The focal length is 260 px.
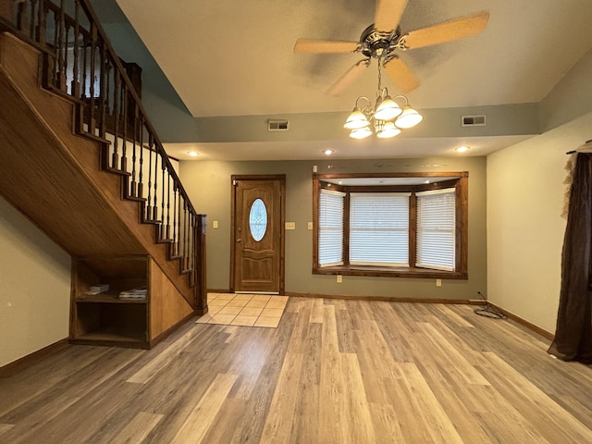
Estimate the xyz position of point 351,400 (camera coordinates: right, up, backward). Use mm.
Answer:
(396, -1282, -1849)

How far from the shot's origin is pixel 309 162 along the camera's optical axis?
14.5 feet

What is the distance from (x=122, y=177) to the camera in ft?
7.09

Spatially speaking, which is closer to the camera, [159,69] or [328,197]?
[159,69]

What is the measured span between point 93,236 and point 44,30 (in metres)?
1.60

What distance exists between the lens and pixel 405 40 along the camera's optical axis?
174 centimetres

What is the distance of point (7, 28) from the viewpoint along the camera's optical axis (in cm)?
127

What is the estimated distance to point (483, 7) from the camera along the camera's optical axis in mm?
2191

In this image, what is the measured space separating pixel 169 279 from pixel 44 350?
1.19m

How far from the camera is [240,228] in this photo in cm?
456

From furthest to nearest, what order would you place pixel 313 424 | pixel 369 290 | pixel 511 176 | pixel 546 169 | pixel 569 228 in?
pixel 369 290, pixel 511 176, pixel 546 169, pixel 569 228, pixel 313 424

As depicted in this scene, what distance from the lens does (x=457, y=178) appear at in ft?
13.7

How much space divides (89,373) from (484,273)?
511 cm

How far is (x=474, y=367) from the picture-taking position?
2.29 metres

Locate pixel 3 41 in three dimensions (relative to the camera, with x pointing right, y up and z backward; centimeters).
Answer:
(-148, 92, -130)

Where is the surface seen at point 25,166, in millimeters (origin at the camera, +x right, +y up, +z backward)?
(-1861, 379, -1767)

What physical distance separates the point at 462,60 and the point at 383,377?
312 cm

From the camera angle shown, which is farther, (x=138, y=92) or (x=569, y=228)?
(x=138, y=92)

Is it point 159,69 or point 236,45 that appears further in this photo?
point 159,69

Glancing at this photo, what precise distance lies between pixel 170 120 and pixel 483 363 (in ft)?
14.8

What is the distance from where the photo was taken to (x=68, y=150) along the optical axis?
166cm

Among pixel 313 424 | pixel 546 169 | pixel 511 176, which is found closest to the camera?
pixel 313 424

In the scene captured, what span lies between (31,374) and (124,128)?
7.11ft
